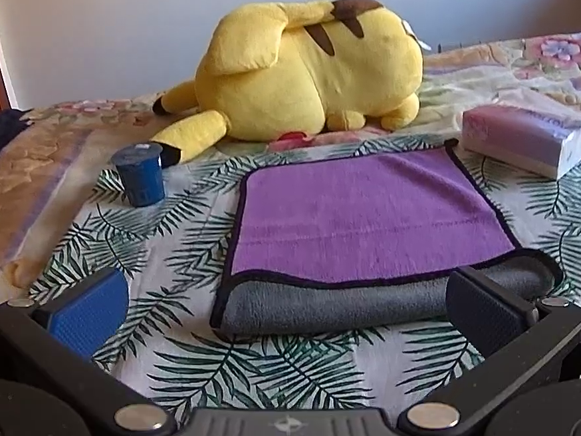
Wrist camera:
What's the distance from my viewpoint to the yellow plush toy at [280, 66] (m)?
Maybe 0.760 meters.
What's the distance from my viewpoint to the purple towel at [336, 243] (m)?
Maybe 0.481 meters.
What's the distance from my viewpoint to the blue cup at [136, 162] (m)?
Maybe 0.581 meters.
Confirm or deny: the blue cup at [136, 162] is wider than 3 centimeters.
Yes
